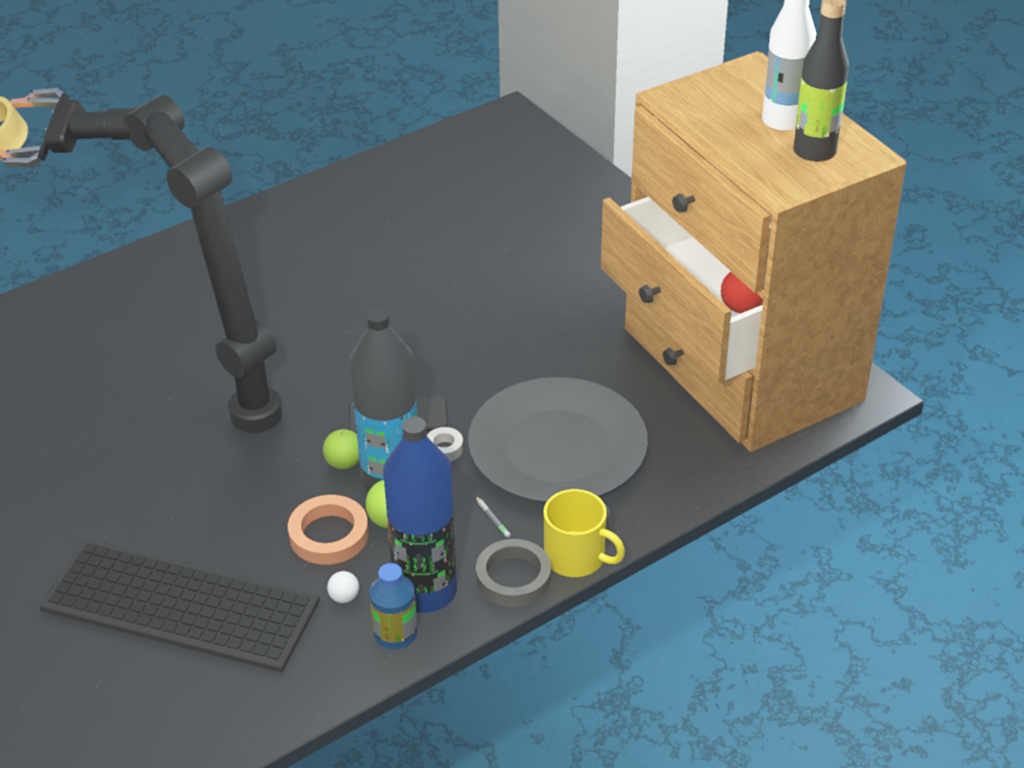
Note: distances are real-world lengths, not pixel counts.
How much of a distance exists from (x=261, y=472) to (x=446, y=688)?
0.815m

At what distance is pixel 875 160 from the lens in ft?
7.705

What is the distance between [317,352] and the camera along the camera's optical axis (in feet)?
8.977

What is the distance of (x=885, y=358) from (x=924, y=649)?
0.831m

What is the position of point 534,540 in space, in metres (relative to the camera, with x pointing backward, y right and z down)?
(-2.431, 0.032, 0.221)

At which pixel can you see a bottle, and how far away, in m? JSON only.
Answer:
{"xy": [380, 393], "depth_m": 2.356}

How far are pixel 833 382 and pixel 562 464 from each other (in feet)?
1.390

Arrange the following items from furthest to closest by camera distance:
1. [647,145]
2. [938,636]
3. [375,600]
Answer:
[938,636] → [647,145] → [375,600]

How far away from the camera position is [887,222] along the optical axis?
2.398 m

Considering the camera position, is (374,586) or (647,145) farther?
(647,145)

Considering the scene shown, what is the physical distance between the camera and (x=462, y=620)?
7.625 feet

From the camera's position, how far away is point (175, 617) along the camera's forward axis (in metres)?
2.312

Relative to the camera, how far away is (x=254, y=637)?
2.285 m

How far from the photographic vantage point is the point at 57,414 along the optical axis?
2.636 m

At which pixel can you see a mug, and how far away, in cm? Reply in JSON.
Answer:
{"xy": [577, 533], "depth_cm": 232.3}

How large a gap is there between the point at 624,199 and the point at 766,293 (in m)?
0.718

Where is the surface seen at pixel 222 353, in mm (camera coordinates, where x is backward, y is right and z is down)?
(-2519, -425, -45)

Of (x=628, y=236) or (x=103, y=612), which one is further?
(x=628, y=236)

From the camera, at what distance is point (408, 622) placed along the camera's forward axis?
89.13 inches
